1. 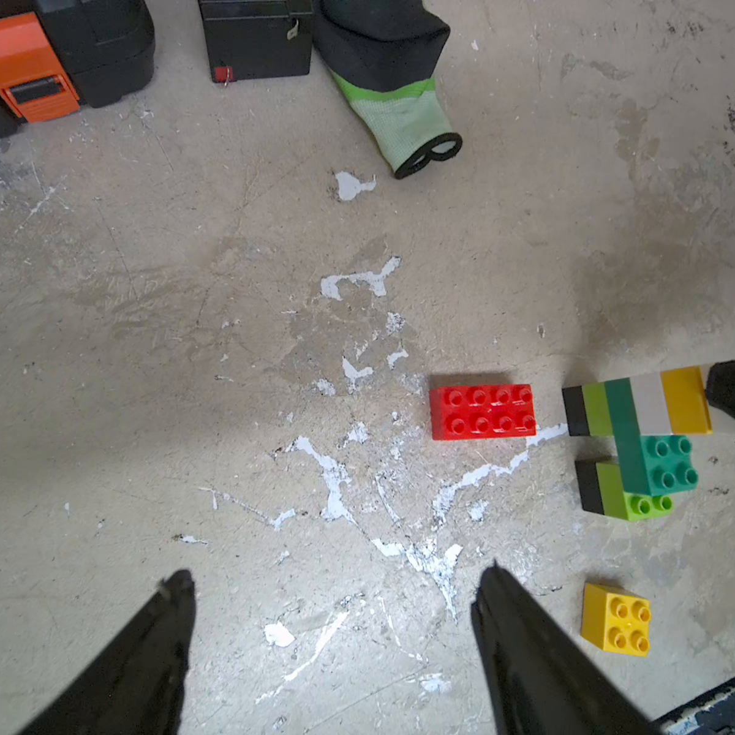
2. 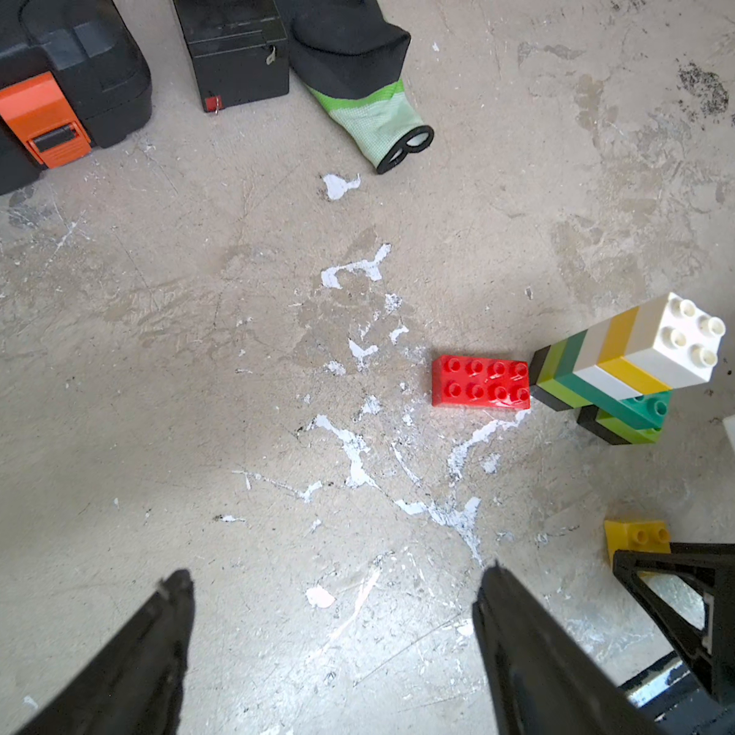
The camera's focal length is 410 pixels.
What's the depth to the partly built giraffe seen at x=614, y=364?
22.2 centimeters.

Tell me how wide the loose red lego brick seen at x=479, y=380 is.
3.2 centimeters.

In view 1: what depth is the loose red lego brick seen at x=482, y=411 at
26.2 centimeters.

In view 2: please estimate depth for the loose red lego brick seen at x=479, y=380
28.3 centimeters.

